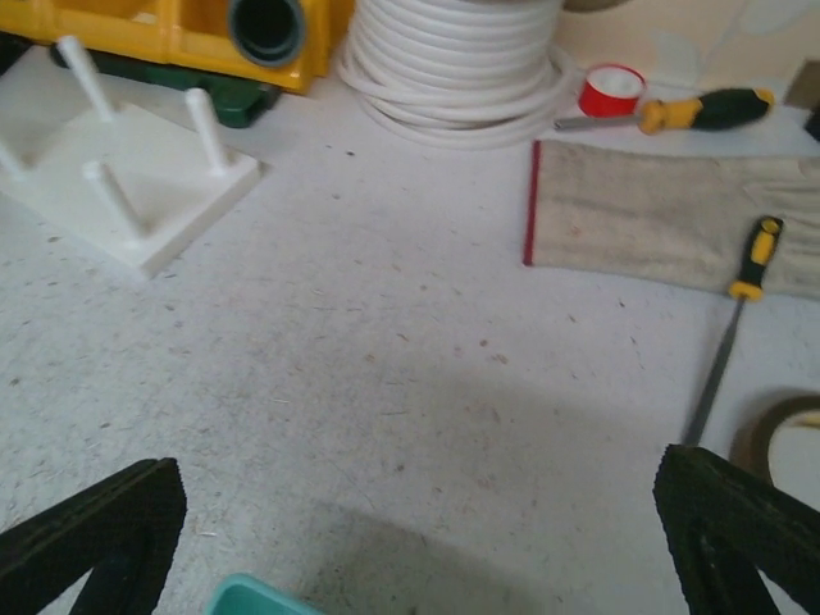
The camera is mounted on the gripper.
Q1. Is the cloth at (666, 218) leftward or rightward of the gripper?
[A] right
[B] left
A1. A

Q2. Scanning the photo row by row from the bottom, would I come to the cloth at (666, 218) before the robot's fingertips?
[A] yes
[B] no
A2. B

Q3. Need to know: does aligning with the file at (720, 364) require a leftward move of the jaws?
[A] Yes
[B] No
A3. B

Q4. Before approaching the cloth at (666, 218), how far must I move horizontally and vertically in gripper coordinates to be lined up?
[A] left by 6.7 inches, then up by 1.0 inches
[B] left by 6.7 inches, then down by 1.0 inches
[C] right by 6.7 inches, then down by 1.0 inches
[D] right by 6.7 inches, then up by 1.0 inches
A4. C

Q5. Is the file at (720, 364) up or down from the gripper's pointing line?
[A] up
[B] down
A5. B

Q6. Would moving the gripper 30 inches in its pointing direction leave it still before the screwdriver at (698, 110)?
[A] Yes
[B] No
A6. B

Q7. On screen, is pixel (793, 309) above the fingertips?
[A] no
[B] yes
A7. B

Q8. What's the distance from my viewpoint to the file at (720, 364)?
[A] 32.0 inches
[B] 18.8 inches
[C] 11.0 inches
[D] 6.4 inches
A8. C

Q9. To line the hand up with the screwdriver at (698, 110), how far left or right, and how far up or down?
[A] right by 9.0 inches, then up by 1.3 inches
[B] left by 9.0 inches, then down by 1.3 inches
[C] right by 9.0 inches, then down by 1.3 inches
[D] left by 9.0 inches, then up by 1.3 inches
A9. A

